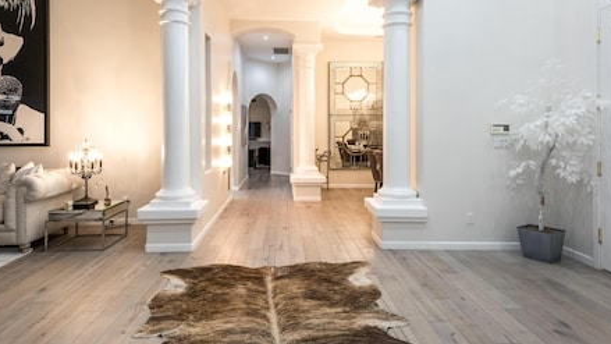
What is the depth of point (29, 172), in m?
4.574
